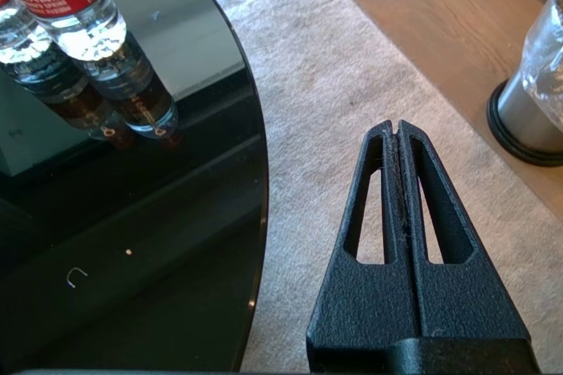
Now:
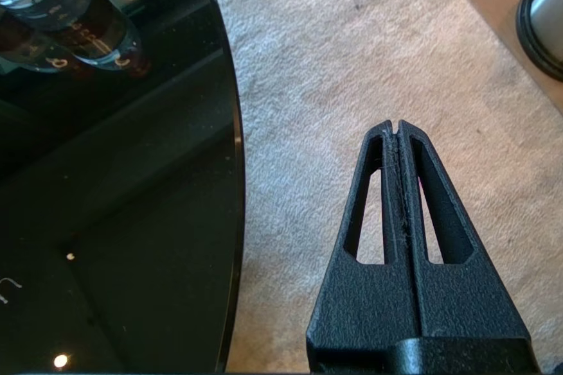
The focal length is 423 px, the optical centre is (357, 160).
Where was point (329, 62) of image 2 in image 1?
[327, 148]
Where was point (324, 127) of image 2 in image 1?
[322, 203]
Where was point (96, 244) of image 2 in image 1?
[153, 237]
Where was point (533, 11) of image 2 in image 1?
[500, 106]
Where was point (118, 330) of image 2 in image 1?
[165, 302]
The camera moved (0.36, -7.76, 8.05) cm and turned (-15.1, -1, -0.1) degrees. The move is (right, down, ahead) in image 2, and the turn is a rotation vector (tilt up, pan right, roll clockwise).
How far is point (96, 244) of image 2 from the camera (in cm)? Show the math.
Match in image 1: (153, 237)
Lens distortion: small
Corrected for the turn = (153, 237) rotated by (15.1, 1, 0.1) degrees = (165, 124)
Disparity in y = 124 - 244 = -120 px
Pixels from centre = 124 - 160 = -36 px
Depth = (focal length * move down - pixels from centre * move ahead) / disparity = (423 * (-7.76) - (-36) * 8.05) / (-120) = (-3282.48 - (-289.8)) / (-120) = -2992.68 / (-120) = 24.9 cm
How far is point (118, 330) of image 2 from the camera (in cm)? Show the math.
Match in image 1: (165, 302)
Lens distortion: small
Corrected for the turn = (165, 302) rotated by (15.1, 1, 0.1) degrees = (183, 185)
Disparity in y = 185 - 330 = -145 px
Pixels from centre = 185 - 160 = 25 px
Depth = (focal length * move down - pixels from centre * move ahead) / disparity = (423 * (-7.76) - 25 * 8.05) / (-145) = (-3282.48 - 201.25) / (-145) = -3483.73 / (-145) = 24.0 cm
